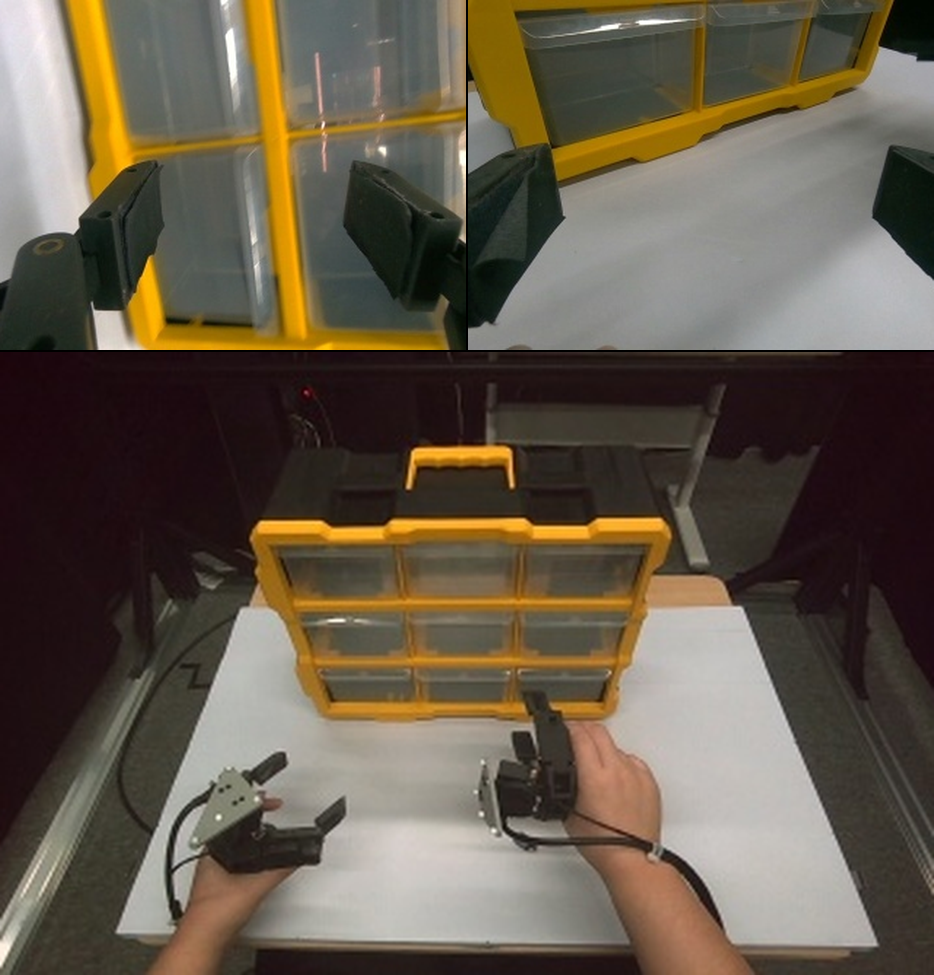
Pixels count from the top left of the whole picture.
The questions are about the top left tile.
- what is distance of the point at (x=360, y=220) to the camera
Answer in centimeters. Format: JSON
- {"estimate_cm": 9.5}
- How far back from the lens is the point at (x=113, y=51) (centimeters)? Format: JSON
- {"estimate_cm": 17.9}
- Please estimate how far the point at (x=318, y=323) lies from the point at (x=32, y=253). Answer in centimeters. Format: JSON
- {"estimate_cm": 16.9}
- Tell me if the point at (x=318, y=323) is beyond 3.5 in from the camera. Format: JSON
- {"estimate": true}
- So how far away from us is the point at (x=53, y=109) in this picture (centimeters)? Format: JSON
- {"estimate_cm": 17.0}
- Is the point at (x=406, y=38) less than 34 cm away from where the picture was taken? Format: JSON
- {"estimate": true}
